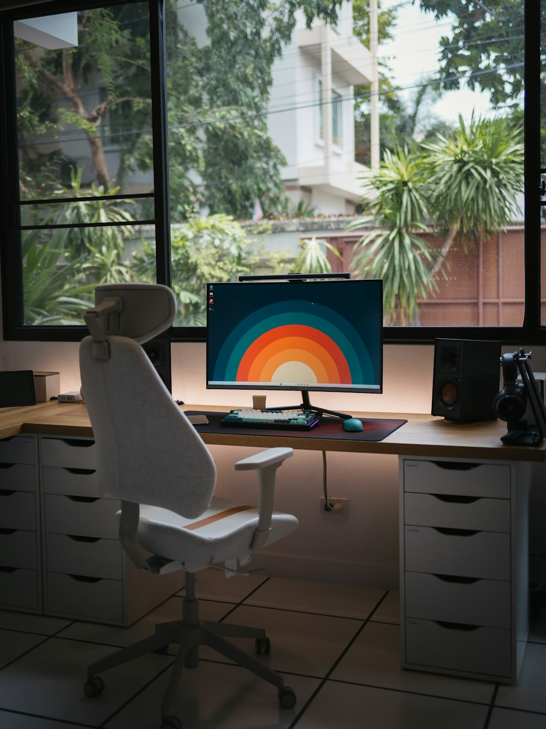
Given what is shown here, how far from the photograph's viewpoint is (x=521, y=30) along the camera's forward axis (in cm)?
284

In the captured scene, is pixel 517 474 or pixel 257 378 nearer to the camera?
pixel 517 474

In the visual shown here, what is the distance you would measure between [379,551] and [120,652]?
1.22m

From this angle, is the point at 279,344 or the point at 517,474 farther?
the point at 279,344

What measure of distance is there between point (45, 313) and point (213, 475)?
2.12 metres

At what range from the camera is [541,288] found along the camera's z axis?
2818 millimetres

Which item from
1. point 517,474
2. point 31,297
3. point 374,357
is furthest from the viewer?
point 31,297

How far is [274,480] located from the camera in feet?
6.61

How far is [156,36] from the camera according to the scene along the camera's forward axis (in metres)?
3.26

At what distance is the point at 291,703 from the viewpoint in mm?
2115

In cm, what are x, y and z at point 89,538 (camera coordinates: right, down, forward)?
(-69, 66, 273)

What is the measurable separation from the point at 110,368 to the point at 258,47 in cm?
269

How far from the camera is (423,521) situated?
2305mm

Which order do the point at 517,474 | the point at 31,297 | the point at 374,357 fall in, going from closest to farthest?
the point at 517,474 < the point at 374,357 < the point at 31,297

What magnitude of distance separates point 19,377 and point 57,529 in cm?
77

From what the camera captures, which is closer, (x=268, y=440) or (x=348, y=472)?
(x=268, y=440)

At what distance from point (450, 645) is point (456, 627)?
62 millimetres

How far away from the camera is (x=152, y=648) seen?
87.5 inches

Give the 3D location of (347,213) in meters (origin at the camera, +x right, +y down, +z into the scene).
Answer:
(0.36, -0.74, 3.54)

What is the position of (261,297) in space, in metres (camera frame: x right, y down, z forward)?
(-0.04, -0.26, 2.82)

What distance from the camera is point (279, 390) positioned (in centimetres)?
281

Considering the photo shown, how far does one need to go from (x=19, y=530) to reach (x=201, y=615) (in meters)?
0.78

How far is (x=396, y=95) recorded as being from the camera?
11.0ft
